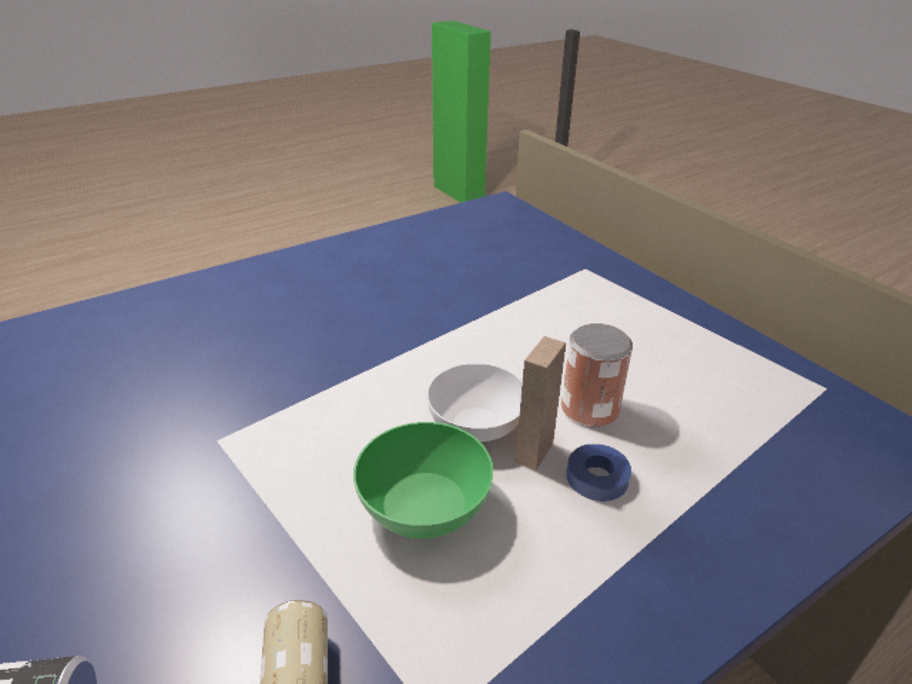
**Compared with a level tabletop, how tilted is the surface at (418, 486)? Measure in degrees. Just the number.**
0

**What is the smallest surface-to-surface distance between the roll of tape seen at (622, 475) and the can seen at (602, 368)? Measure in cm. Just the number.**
4.6

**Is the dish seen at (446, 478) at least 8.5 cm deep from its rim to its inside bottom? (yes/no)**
No.

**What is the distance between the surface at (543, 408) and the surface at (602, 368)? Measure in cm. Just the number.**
10.2

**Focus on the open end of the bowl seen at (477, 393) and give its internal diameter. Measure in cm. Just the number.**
11.8

